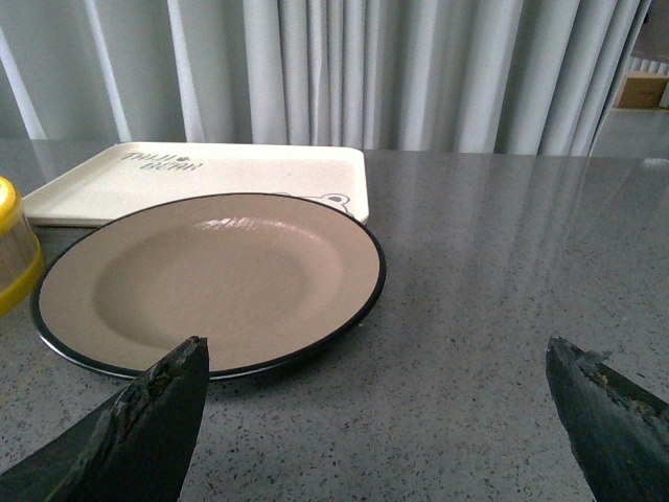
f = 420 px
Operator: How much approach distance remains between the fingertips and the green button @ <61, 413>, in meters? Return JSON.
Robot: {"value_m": null}
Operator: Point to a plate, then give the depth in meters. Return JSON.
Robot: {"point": [209, 277], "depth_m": 0.32}
